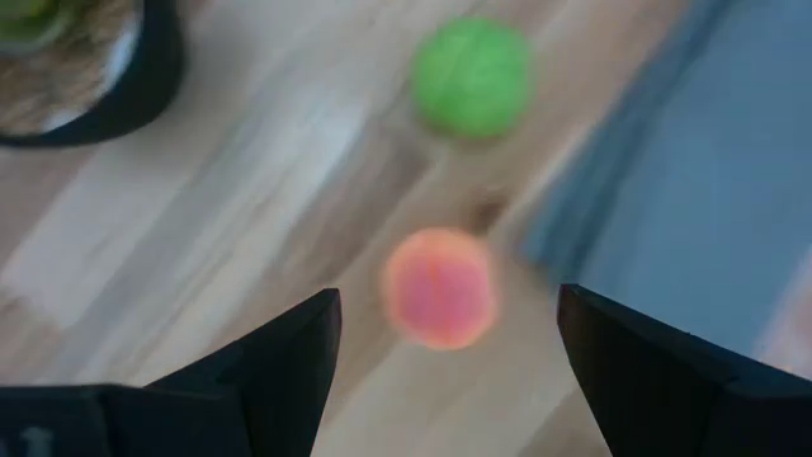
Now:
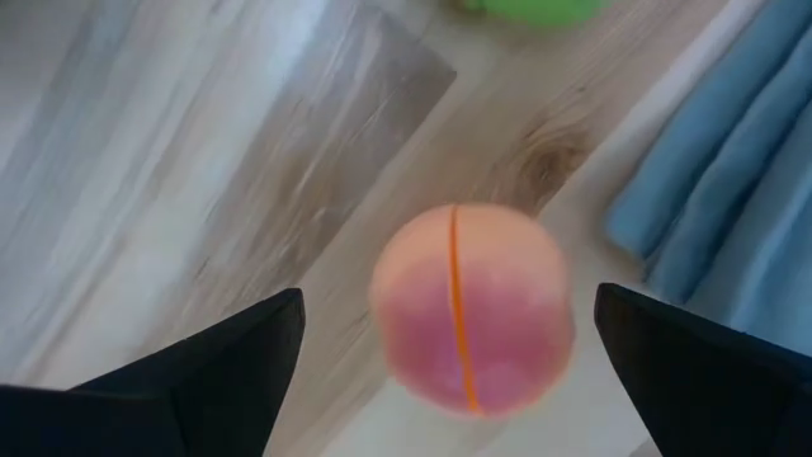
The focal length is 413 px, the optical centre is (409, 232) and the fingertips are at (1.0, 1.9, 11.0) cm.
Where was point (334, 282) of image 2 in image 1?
[357, 283]
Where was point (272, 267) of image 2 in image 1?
[319, 272]
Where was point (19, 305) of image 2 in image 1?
[154, 295]
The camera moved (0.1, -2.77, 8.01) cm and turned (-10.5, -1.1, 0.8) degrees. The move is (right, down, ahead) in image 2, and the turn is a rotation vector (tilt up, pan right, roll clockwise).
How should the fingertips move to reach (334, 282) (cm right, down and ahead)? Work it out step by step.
In image 1: (357, 283)
Lens distortion: small
Without the rotation = (357, 283) rotated by (10.5, 1.1, -0.8) degrees = (366, 208)
Parallax in y = 208 - 282 = -74 px
Pixels from centre = 208 - 232 = -24 px
Depth = (focal length × move down - pixels from centre × move ahead) / parallax = (413 × (-2.77) - (-24) × 8.01) / (-74) = (-1144.01 - (-192.24)) / (-74) = -951.77 / (-74) = 12.9 cm
Right of the camera = (x - centre x) × depth / focal length = (334 - 409) × 12.9 / 413 = -2.3 cm
Down from the camera = (y - centre y) × depth / focal length = (282 - 232) × 12.9 / 413 = 1.6 cm
From the fingertips = (right, down, depth) - fingertips = (-2.3, 1.6, 12.9) - (1.0, 1.9, 11.0) = (-3.3, -0.3, 1.9) cm
Between the fingers? no
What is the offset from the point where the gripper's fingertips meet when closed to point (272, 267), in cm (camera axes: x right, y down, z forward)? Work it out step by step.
In image 1: (319, 272)
Lens distortion: small
Without the rotation = (319, 272) rotated by (10.5, 1.1, -0.8) degrees = (327, 197)
Parallax in y = 197 - 267 = -70 px
Pixels from centre = 197 - 232 = -35 px
Depth = (focal length × move down - pixels from centre × move ahead) / parallax = (413 × (-2.77) - (-35) × 8.01) / (-70) = (-1144.01 - (-280.35)) / (-70) = -863.66 / (-70) = 12.3 cm
Right of the camera = (x - centre x) × depth / focal length = (272 - 409) × 12.3 / 413 = -4.1 cm
Down from the camera = (y - centre y) × depth / focal length = (267 - 232) × 12.3 / 413 = 1.0 cm
From the fingertips = (right, down, depth) - fingertips = (-4.1, 1.0, 12.3) - (1.0, 1.9, 11.0) = (-5.1, -0.9, 1.3) cm
Between the fingers? no
